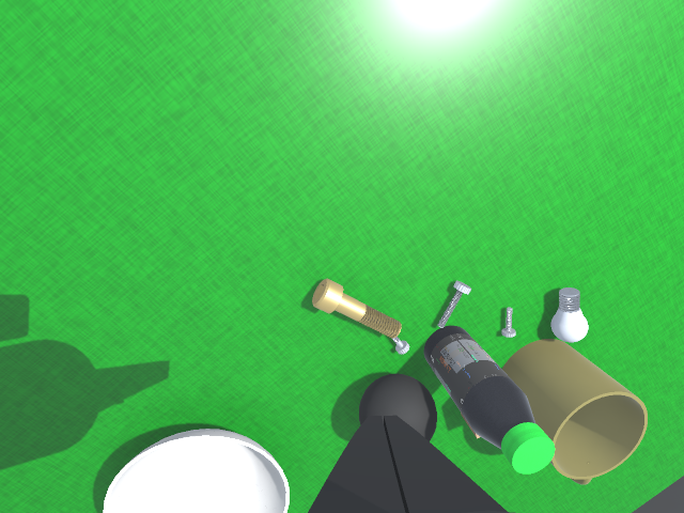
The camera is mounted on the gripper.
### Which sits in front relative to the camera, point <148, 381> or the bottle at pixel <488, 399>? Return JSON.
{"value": "bottle at pixel <488, 399>"}

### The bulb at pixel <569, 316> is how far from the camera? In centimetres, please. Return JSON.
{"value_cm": 37.3}

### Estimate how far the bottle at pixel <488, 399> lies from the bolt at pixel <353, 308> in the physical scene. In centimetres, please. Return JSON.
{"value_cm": 11.8}

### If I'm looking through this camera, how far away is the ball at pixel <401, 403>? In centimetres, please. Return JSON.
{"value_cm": 33.1}

